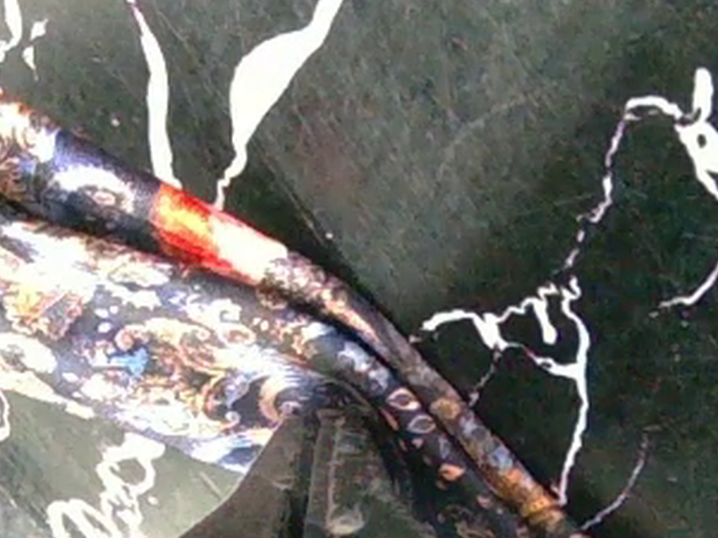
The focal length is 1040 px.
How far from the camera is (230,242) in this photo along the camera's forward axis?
0.139m

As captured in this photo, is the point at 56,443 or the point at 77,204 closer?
the point at 77,204

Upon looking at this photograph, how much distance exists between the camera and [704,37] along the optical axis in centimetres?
9.2

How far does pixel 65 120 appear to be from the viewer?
162mm

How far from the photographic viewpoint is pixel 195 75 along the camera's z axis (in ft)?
0.453

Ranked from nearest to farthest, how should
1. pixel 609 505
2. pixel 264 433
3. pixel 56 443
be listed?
pixel 609 505 < pixel 264 433 < pixel 56 443

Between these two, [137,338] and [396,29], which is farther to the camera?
[137,338]

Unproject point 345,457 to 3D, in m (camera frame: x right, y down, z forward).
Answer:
(-0.002, 0.022, 0.122)

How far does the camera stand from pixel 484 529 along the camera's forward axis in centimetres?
13.6

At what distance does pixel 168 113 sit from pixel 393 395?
5.0 centimetres

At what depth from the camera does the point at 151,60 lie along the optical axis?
142 millimetres

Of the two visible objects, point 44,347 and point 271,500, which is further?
point 44,347

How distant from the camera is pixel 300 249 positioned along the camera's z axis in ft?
0.463

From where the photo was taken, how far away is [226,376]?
0.144 m

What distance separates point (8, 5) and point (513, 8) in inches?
3.45

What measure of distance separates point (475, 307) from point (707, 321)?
1.16 inches

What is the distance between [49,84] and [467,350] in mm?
78

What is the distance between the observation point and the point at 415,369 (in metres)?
0.135

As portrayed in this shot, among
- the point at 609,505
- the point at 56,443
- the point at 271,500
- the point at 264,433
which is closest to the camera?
the point at 271,500

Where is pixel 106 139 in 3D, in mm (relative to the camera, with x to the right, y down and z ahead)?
(-38, -19, 158)

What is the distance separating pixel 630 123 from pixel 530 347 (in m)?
0.033

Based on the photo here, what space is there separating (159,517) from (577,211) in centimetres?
13.3

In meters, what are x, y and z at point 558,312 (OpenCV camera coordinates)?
(0.023, 0.005, 0.117)
